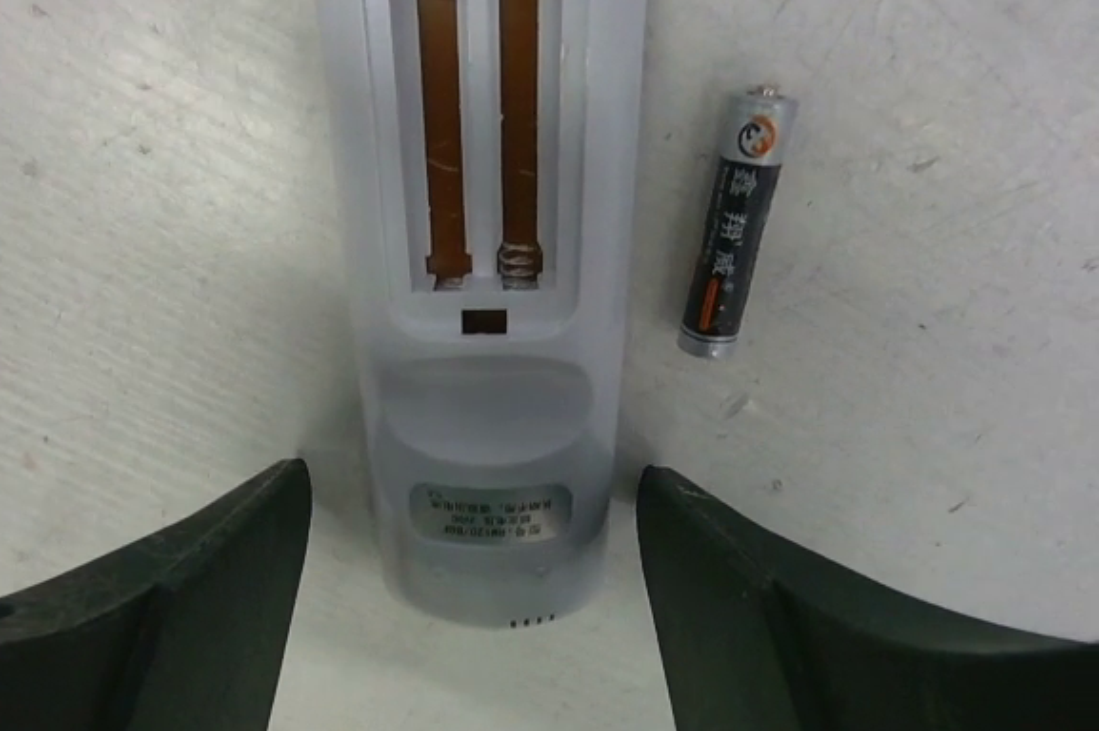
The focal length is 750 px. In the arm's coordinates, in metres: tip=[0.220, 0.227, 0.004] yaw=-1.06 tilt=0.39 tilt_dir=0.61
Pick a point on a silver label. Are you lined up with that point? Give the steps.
Silver label: at (448, 513)
Where the gripper would land: (470, 480)
Offset right in the picture ~ -0.003 m
Offset up in the picture ~ 0.007 m, after correcting for the viewing angle (in raw pixels, the point is below the landing spot)
Picture right, in the arm's axes = (cos(yaw), sin(yaw)) = (cos(-1.06), sin(-1.06)) = (0.489, -0.872)
Picture up, in the arm's axes = (-sin(yaw), cos(yaw)) = (0.872, 0.489)
Move = offset right * picture right + offset up * picture up = -0.003 * (0.489, -0.872) + 0.007 * (0.872, 0.489) = (0.005, 0.006) m
Target = tip + move = (0.220, 0.227) + (0.005, 0.006) = (0.225, 0.233) m
Distance to move = sqrt(0.005**2 + 0.006**2) = 0.008 m
Lined up (within 0.02 m)? 0.008 < 0.02, so yes
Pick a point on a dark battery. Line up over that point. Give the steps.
Dark battery: at (759, 126)
Where the gripper would land: (470, 480)
Offset right in the picture ~ 0.044 m
Offset up in the picture ~ 0.068 m
Picture right, in the arm's axes = (cos(yaw), sin(yaw)) = (cos(-1.06), sin(-1.06)) = (0.489, -0.872)
Picture up, in the arm's axes = (-sin(yaw), cos(yaw)) = (0.872, 0.489)
Move = offset right * picture right + offset up * picture up = 0.044 * (0.489, -0.872) + 0.068 * (0.872, 0.489) = (0.081, -0.005) m
Target = tip + move = (0.220, 0.227) + (0.081, -0.005) = (0.301, 0.222) m
Distance to move = sqrt(0.081**2 + (-0.005)**2) = 0.081 m
Already lined up (within 0.02 m)? 0.081 >= 0.02, so no
